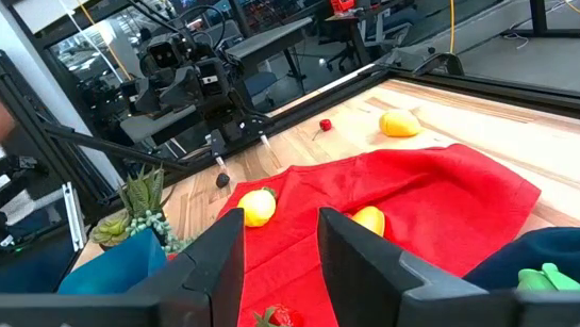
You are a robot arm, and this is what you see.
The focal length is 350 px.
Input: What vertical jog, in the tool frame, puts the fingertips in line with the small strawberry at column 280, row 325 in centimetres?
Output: Down by 17.0 cm.
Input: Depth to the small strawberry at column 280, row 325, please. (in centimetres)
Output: Roughly 28.4 cm.
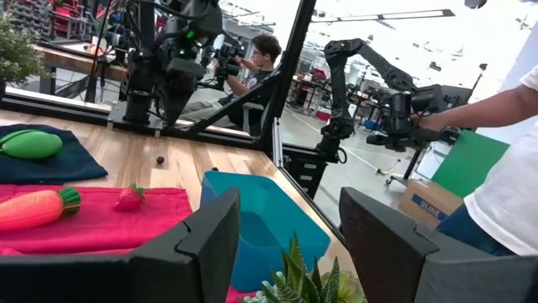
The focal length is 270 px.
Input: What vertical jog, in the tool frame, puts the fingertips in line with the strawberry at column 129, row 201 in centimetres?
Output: Down by 14.0 cm.
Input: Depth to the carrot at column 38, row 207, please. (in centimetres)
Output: Roughly 30.5 cm.
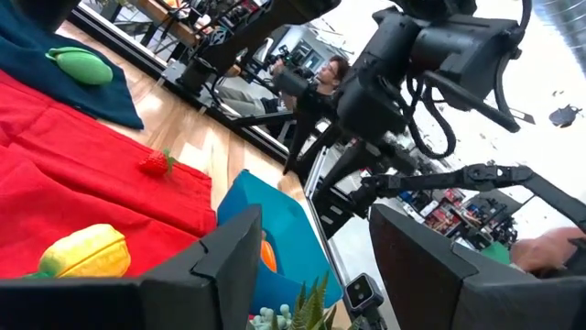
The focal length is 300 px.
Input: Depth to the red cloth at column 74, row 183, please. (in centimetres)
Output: Roughly 28.6 cm.
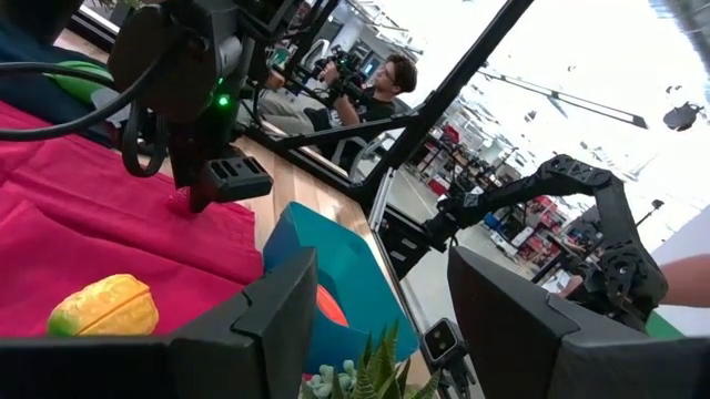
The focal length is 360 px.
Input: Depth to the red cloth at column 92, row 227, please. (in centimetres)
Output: Roughly 28.8 cm.
